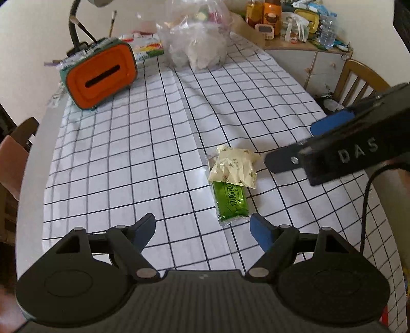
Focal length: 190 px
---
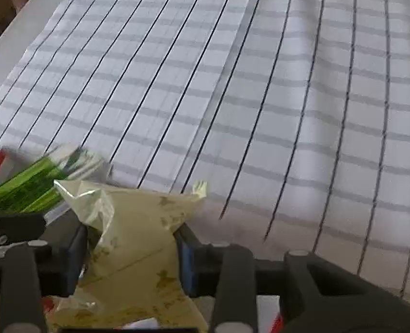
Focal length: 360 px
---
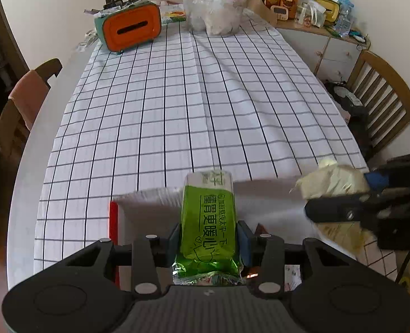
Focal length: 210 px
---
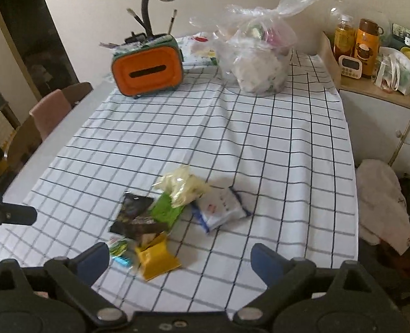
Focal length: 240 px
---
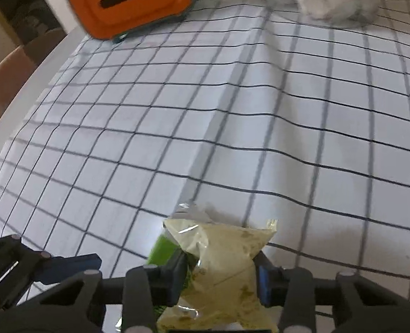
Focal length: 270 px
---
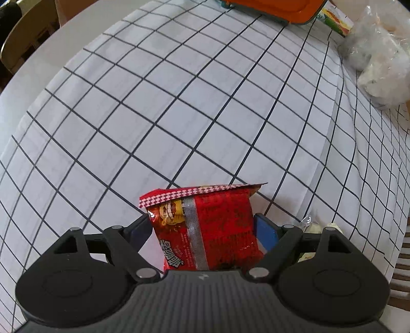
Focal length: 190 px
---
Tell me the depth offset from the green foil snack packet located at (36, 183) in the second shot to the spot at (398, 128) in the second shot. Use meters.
Just about 0.123 metres.
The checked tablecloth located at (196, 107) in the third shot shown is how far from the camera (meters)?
The camera is 0.436 metres from the checked tablecloth located at (196, 107) in the third shot shown.
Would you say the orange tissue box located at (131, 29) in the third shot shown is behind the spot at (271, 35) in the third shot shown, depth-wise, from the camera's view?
no
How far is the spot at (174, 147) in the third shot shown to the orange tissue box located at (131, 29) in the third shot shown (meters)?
Looks like 0.444 metres.
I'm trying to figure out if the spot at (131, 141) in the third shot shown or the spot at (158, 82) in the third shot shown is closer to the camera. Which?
The spot at (131, 141) in the third shot shown is nearer.
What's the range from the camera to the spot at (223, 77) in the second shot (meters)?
It's roughly 0.421 metres from the lens.
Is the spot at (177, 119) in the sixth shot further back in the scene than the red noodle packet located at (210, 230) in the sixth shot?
yes
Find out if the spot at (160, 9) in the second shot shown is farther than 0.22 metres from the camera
yes
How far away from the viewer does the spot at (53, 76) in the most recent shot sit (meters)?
I'd estimate 0.166 metres.
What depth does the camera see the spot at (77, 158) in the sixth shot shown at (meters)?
The depth is 0.158 metres.
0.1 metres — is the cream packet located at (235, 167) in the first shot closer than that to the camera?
no
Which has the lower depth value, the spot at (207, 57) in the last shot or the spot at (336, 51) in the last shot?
That's the spot at (207, 57) in the last shot.
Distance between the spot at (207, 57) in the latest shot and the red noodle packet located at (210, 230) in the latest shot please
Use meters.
Roughly 0.193 metres in a straight line.
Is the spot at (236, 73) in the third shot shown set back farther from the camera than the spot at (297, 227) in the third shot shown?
yes
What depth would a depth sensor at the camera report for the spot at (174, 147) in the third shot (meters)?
Depth: 0.382 metres.
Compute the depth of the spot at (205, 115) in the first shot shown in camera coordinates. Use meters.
The depth is 0.401 metres.
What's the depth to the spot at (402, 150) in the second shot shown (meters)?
About 0.332 metres from the camera.
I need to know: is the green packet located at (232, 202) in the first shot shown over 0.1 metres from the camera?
yes
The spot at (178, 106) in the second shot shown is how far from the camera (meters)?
0.415 metres from the camera.
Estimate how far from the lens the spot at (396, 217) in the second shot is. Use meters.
The camera is 0.305 metres from the spot at (396, 217) in the second shot.
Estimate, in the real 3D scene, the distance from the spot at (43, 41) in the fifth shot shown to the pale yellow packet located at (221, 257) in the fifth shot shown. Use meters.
My estimate is 0.735 metres.
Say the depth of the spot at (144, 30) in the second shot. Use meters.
It's about 0.489 metres away.
